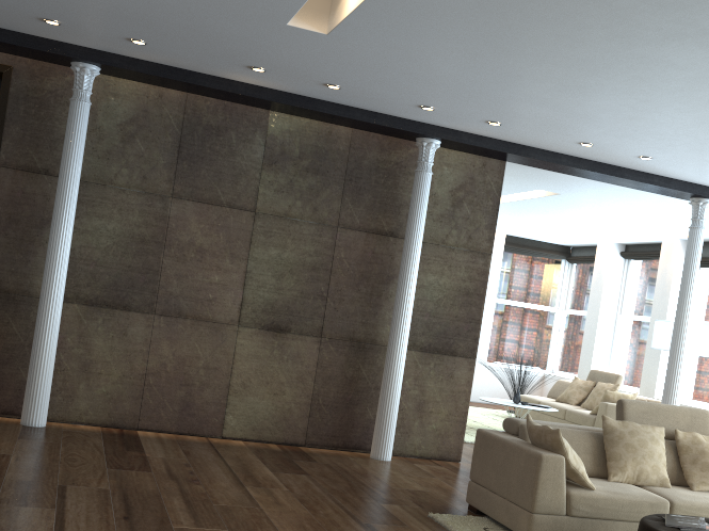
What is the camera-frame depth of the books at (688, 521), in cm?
541.1
